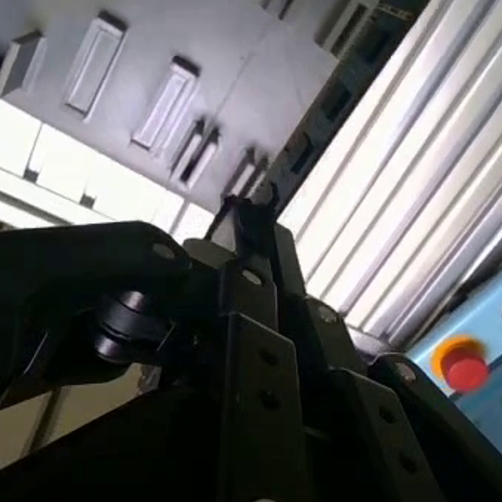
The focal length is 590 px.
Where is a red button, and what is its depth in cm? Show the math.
Location: (465, 369)
Opposite edges: (442, 369), (487, 369)
Apparent span = 487 - 442 = 45 px
Physical span ~ 2.9 cm
Depth = focal length * physical span / apparent span = 590 * 2.9 / 45 = 38.0 cm
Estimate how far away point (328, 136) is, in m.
0.153
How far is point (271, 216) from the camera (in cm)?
15.7
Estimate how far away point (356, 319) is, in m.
0.432
